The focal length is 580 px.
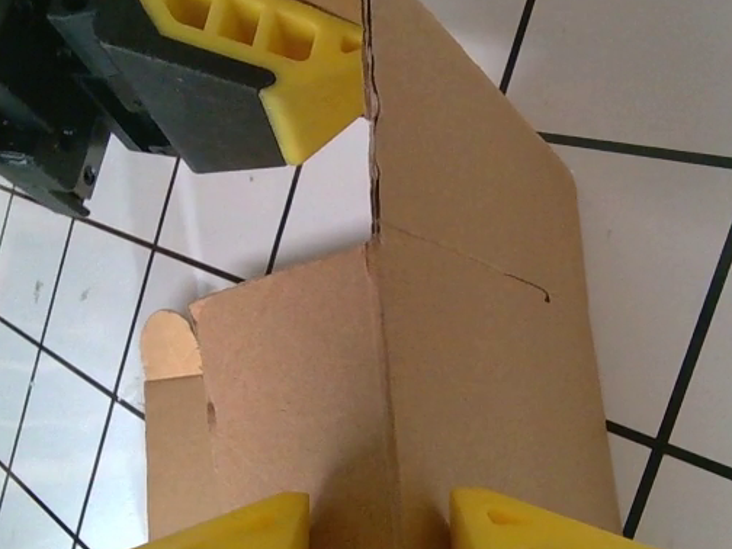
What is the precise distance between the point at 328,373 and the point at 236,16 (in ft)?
0.287

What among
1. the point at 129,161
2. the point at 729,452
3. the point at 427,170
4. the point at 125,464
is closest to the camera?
the point at 427,170

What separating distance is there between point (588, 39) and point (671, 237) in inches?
3.41

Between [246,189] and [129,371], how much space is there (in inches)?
5.53

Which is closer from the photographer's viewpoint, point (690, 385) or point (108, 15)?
point (108, 15)

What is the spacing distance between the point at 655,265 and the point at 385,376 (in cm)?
15.7

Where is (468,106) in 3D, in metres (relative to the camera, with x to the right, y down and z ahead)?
(0.024, -0.039, 0.138)

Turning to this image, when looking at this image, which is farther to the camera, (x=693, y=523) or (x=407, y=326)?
(x=693, y=523)

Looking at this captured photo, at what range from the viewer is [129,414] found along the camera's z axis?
35.4 centimetres

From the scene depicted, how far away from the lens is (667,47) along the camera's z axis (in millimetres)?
215

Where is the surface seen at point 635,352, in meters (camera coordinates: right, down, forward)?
(0.097, 0.028, 0.204)

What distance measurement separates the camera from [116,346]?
0.370 m

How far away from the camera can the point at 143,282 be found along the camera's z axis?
36.4cm

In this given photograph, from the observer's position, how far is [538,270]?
0.540 ft

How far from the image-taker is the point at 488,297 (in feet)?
0.417

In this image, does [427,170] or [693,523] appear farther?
[693,523]

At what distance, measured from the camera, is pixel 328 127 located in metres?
0.153

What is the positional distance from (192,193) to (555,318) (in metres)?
0.248

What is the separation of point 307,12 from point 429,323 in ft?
0.267

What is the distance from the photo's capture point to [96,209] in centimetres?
40.4

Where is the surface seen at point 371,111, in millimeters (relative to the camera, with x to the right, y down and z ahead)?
(1, -28, 100)

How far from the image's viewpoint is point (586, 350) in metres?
0.198

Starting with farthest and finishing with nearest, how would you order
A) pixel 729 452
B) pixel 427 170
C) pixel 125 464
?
pixel 125 464
pixel 729 452
pixel 427 170
